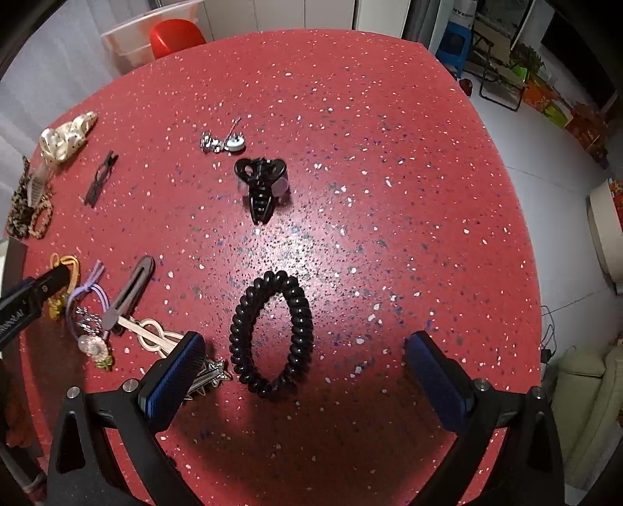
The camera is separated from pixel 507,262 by 5.0 inches.
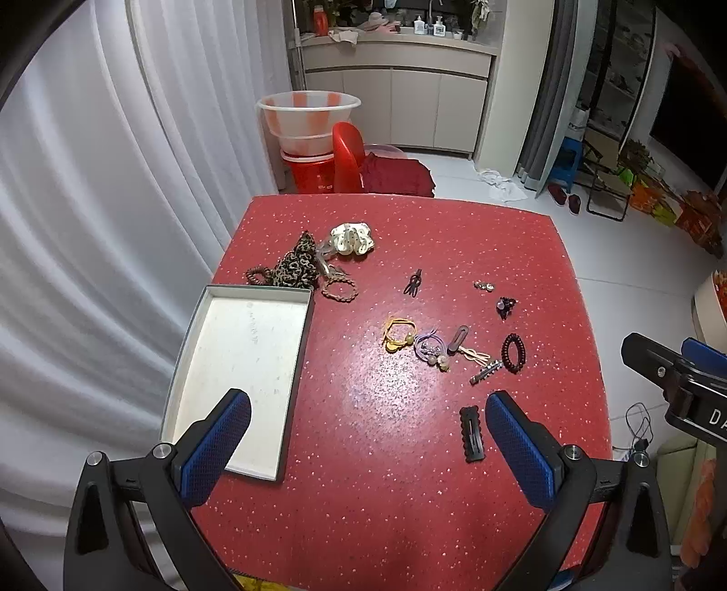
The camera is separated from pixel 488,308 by 17.8 inches.
